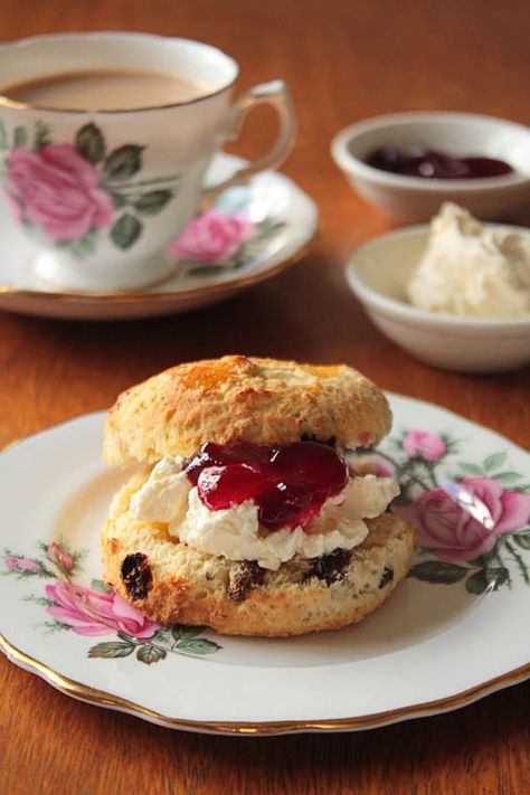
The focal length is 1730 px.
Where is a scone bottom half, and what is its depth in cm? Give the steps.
Position in the image: (247, 583)
Edges: (104, 571), (395, 585)
Apparent size = √((395 − 104)² + (585 − 571)²) = 291 px
Real size ≈ 6.4 cm
Depth = focal length × real size ÷ apparent size = 1730 × 6.4 ÷ 291 = 38.0 cm
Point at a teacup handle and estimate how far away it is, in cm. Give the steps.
Position in the image: (283, 136)
Edges: (207, 200), (283, 82)
Apparent size = √((283 − 207)² + (200 − 82)²) = 140 px
Real size ≈ 4.7 cm
Depth = focal length × real size ÷ apparent size = 1730 × 4.7 ÷ 140 = 58.1 cm
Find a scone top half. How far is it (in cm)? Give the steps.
Position in the image: (245, 407)
Edges: (106, 420), (386, 400)
Apparent size = √((386 − 106)² + (420 − 400)²) = 281 px
Real size ≈ 6.5 cm
Depth = focal length × real size ÷ apparent size = 1730 × 6.5 ÷ 281 = 40.0 cm
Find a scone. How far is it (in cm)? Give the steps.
Position in the image: (252, 499)
Edges: (104, 445), (410, 555)
Apparent size = √((410 − 104)² + (555 − 445)²) = 325 px
Real size ≈ 7.3 cm
Depth = focal length × real size ÷ apparent size = 1730 × 7.3 ÷ 325 = 38.9 cm
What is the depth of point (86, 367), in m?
0.520
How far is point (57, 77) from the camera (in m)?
0.561
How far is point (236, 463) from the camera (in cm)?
38.9
